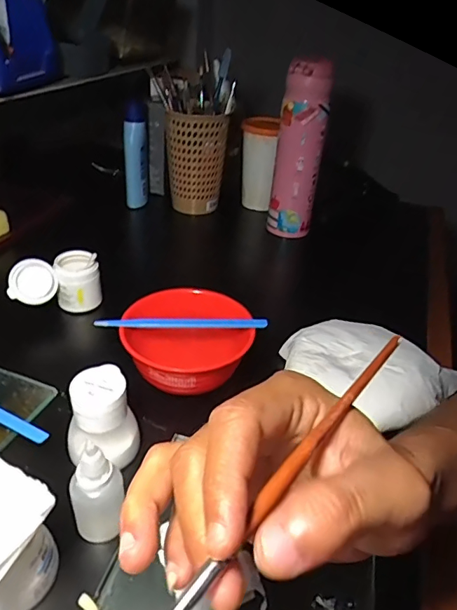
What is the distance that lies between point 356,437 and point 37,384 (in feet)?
0.954

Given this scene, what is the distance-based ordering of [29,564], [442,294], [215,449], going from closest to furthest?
[215,449], [29,564], [442,294]

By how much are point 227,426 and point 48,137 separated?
725mm

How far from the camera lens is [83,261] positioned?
0.488 m

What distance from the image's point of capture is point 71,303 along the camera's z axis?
0.478 meters

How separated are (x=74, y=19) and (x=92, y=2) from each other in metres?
0.041

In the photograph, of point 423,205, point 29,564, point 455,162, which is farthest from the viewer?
point 423,205

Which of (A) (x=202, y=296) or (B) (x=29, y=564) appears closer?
(B) (x=29, y=564)

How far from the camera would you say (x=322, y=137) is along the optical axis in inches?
23.04

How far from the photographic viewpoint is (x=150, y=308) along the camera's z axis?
43.7cm

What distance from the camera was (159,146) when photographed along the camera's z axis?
28.09 inches

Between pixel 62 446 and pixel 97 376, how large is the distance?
65mm

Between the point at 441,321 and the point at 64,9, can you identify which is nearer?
the point at 64,9

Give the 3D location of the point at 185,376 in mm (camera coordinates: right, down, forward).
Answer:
(-33, 55, 363)

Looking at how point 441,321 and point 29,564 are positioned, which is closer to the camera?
point 29,564

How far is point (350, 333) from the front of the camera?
16.24 inches

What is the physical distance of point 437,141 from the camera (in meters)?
0.586

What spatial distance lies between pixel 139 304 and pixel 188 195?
0.995ft

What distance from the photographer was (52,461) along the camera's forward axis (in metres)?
0.336

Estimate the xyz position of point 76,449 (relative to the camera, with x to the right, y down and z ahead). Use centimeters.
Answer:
(-10.7, 10.2, 33.1)

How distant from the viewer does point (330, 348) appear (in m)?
0.403

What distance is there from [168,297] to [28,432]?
0.162 metres

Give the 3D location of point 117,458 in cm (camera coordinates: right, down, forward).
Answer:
(-7.7, 10.7, 32.9)
